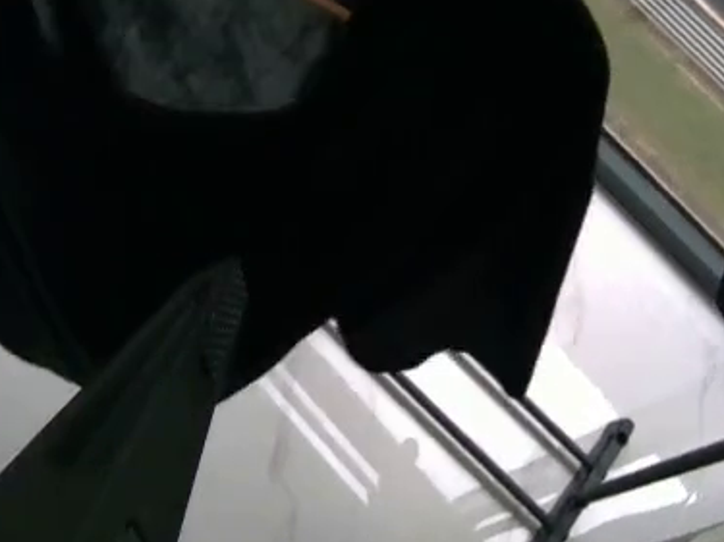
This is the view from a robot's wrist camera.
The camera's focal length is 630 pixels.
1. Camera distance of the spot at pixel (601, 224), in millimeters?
~1313 millimeters
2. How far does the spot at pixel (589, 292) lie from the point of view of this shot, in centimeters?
~121.8 centimeters
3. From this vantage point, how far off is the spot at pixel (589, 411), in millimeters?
~1090 millimeters
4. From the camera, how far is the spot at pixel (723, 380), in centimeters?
~121.0 centimeters
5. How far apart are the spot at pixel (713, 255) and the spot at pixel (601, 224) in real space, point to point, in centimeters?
~25.6 centimeters
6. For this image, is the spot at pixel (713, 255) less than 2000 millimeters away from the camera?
Yep
